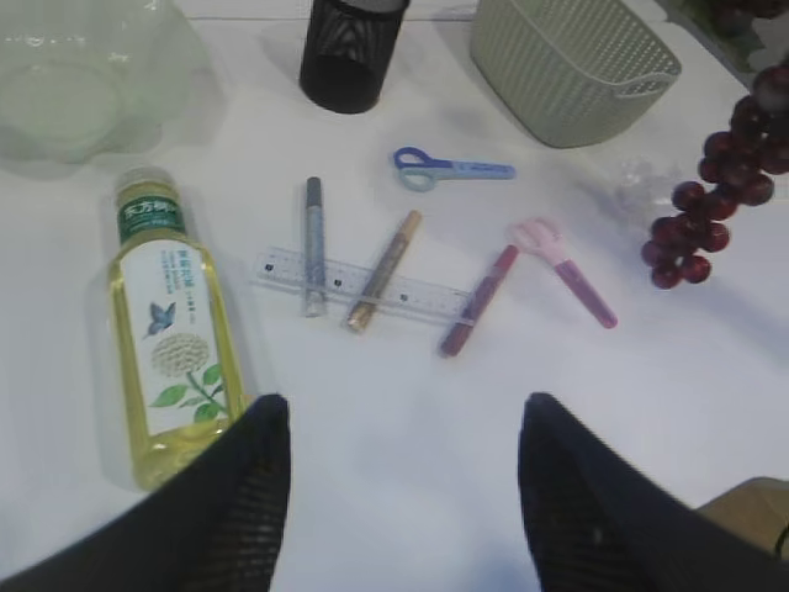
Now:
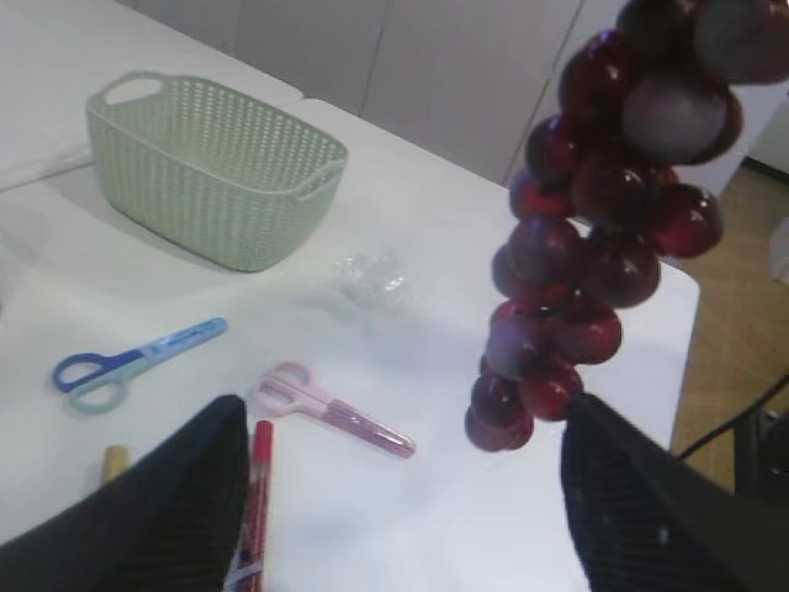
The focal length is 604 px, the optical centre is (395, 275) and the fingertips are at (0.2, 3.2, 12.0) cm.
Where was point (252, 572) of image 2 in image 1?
[467, 324]
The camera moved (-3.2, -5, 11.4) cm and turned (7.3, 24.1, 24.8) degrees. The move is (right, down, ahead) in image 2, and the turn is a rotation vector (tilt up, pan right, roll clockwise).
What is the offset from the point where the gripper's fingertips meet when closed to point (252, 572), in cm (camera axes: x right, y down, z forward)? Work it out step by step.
Match in image 1: (467, 324)
Lens distortion: small
Corrected for the turn = (467, 324) rotated by (-7.3, -24.1, -24.8) degrees = (247, 424)
Disparity in y = 424 − 572 = -148 px
Pixels from centre = 424 − 275 = 149 px
Depth = (focal length × move down − pixels from centre × move ahead) / disparity = (604 × (-5) − 149 × 11.4) / (-148) = (-3020 − 1698.6) / (-148) = -4718.6 / (-148) = 31.9 cm
Right of the camera ≈ -7.5 cm
Down from the camera ≈ 15.5 cm
From the fingertips = (right, down, depth) − fingertips = (-7.5, 15.5, 31.9) − (0.2, 3.2, 12.0) = (-7.7, 12.3, 19.9) cm
Is that point where the fingertips would close? no
